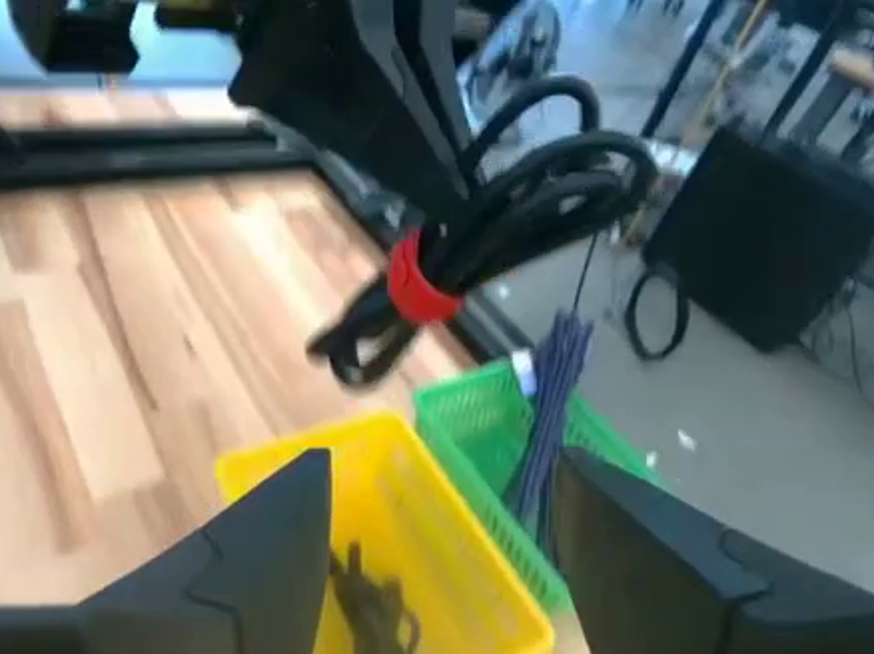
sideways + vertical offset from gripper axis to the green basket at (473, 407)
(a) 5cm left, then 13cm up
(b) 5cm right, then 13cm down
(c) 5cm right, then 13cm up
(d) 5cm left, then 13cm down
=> b
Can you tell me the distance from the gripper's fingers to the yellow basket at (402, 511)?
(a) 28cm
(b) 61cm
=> a
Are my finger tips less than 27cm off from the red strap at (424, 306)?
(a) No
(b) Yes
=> b
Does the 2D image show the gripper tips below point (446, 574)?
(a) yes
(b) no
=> b
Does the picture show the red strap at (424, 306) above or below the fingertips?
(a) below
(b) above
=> b
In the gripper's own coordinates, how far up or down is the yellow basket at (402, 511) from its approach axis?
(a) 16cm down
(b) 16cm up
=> a
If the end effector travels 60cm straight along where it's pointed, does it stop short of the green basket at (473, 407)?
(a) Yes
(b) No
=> b
